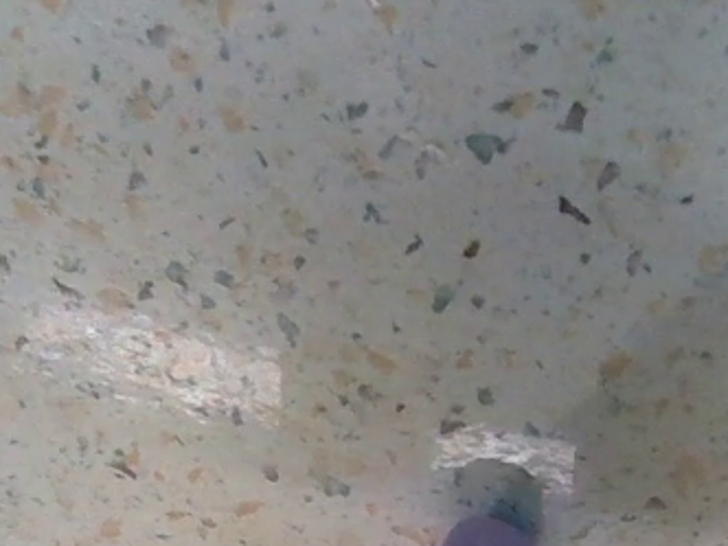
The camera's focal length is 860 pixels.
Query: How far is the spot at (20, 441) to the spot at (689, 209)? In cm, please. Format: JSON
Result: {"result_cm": 9.2}
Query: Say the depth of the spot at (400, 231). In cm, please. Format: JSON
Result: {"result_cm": 10.0}
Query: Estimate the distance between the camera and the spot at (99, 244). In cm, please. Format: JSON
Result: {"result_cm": 10.8}
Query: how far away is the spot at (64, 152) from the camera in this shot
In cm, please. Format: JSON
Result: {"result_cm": 10.5}
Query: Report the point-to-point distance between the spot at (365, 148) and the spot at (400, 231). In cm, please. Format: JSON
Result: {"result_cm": 1.0}
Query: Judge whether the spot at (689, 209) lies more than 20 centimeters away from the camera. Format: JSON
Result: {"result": false}
